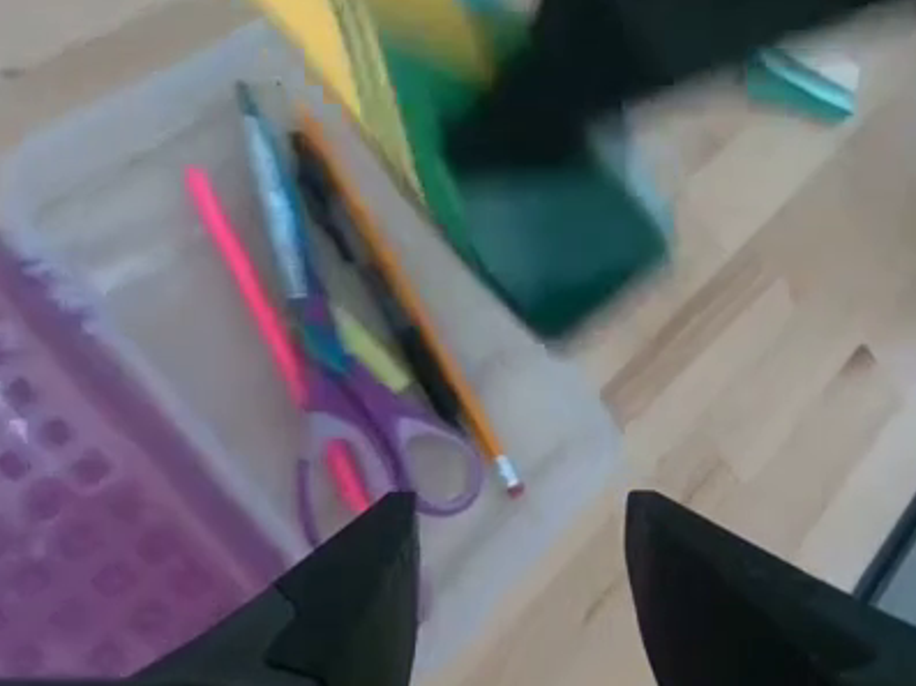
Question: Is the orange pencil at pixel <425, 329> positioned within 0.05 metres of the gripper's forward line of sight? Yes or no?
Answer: yes

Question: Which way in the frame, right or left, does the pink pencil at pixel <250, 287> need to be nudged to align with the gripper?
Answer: right

